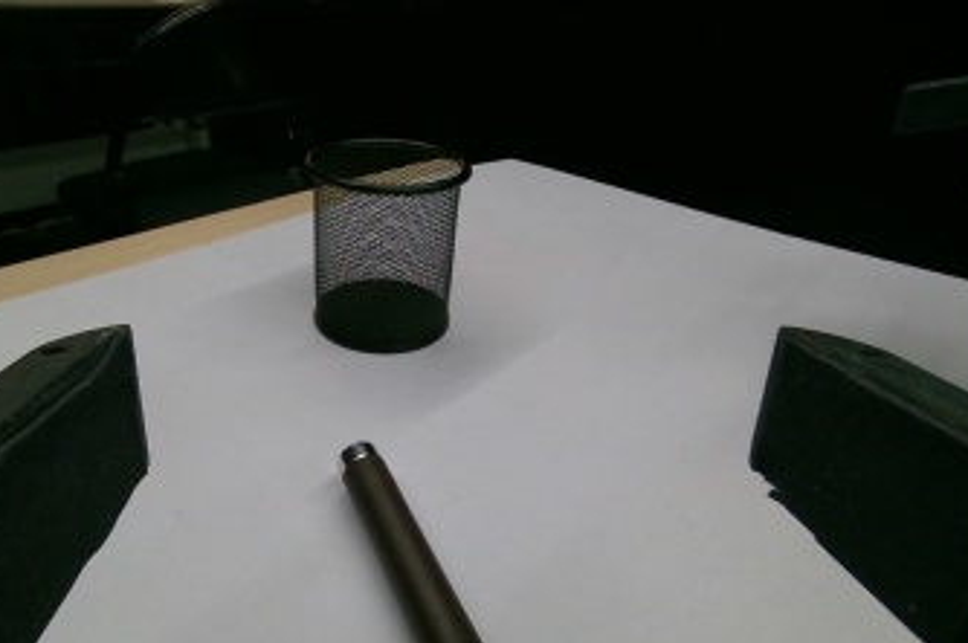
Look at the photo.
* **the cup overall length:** 13 cm
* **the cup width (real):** 8 cm
